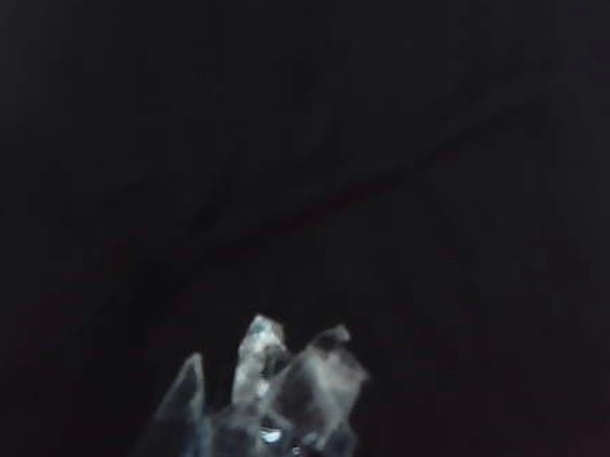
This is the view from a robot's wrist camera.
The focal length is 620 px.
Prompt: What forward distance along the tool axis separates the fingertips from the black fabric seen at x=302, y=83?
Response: Estimated 139mm.

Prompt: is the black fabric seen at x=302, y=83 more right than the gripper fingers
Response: yep

